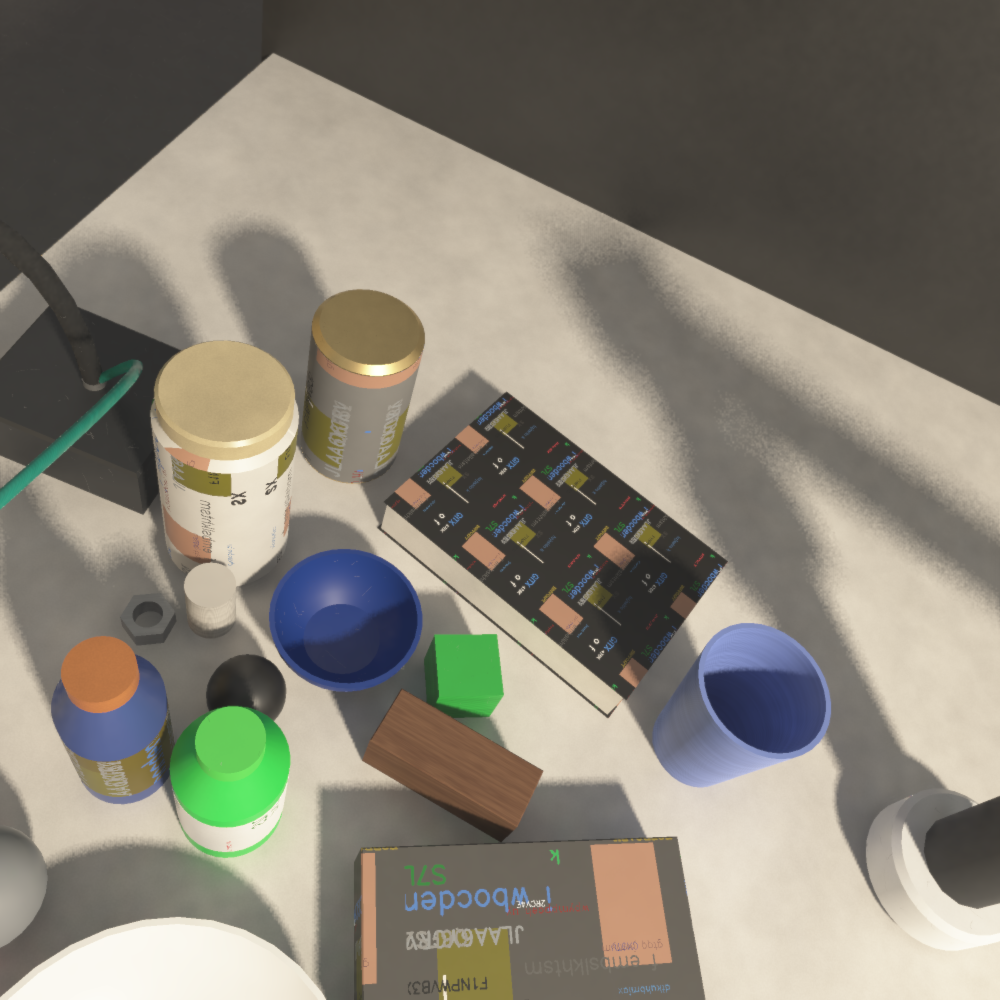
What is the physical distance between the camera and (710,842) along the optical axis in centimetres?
55.5

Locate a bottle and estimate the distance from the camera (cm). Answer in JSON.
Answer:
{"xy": [230, 780], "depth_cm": 41.3}

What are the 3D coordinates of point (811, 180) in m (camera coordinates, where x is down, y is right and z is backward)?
(-0.252, 0.246, -0.741)

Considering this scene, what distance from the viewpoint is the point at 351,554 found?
0.560m

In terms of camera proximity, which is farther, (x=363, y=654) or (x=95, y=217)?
(x=95, y=217)

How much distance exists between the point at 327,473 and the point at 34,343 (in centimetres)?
19.3

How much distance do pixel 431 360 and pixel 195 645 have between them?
275 millimetres

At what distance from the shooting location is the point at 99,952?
42.8 centimetres

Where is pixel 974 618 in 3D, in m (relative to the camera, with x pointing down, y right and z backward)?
(0.088, 0.351, -0.693)

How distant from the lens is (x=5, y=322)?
0.631 metres

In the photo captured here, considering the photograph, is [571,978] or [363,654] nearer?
[571,978]

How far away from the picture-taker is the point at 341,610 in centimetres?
57.4

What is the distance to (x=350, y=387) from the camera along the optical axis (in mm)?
539

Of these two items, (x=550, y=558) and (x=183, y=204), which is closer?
(x=550, y=558)

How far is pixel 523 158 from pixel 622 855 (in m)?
0.592

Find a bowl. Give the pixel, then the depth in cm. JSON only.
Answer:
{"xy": [345, 619], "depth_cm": 57.1}

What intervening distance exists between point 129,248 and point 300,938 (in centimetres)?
49.1

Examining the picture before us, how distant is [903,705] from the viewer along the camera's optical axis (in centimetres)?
63.8

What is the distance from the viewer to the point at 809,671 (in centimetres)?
52.4
